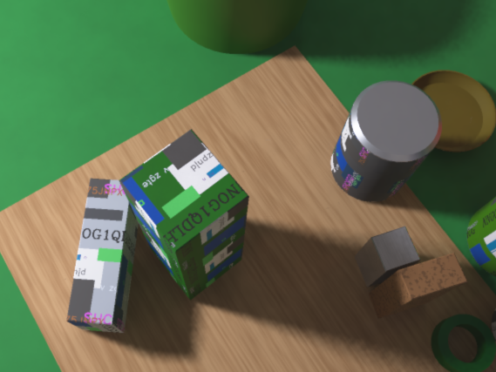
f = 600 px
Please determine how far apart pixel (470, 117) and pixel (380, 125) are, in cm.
17.4 cm
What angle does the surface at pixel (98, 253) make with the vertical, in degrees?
90 degrees
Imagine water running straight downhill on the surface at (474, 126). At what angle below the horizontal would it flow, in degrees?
0 degrees
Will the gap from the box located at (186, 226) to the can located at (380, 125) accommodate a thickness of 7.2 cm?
Yes
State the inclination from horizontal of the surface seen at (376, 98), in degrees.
0 degrees
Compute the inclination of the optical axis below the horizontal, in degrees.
70 degrees
